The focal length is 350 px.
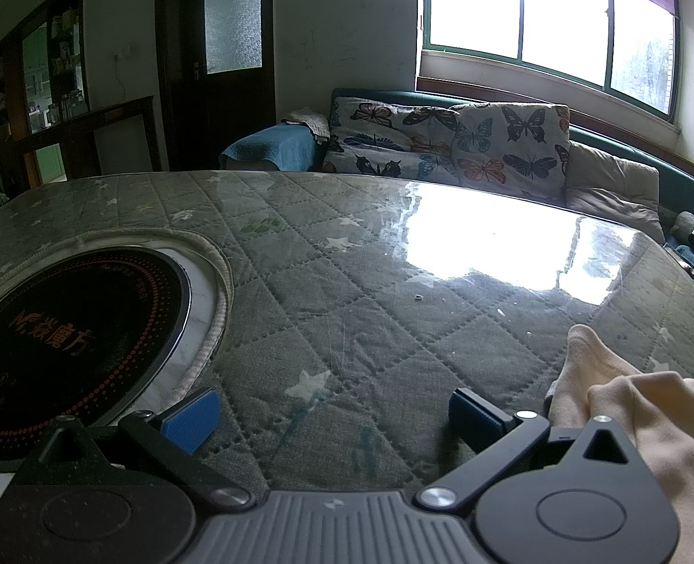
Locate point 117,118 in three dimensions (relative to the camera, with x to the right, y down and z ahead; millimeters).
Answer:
(-1435, -1079, 1749)

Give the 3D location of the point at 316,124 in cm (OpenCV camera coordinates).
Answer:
(-13.6, -74.4, 156.0)

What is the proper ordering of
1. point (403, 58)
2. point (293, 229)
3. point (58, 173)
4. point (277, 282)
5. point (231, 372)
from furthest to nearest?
point (58, 173) → point (403, 58) → point (293, 229) → point (277, 282) → point (231, 372)

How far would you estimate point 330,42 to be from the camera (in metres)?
1.621

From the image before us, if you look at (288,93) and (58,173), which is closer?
(288,93)

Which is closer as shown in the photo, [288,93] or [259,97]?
[288,93]

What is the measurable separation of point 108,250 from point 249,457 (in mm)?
271

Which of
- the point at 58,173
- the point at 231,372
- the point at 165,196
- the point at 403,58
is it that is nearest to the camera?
the point at 231,372

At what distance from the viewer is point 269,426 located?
145 millimetres

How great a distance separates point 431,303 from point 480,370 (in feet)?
0.195

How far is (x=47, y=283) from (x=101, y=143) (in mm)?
2823

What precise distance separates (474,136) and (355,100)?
1.966 ft

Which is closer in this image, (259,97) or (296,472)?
(296,472)

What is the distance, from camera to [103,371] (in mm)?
169

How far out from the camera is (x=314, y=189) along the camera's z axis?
395 millimetres

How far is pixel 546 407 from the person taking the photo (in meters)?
0.152

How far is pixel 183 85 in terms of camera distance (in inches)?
81.97

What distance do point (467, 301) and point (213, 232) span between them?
0.736ft

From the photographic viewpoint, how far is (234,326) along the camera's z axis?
0.659ft

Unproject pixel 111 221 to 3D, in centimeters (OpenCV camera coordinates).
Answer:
(-27.0, -7.5, 34.3)

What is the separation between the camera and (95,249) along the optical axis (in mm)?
294

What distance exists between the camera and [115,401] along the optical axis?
15.2cm

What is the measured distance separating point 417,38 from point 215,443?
197.9 centimetres
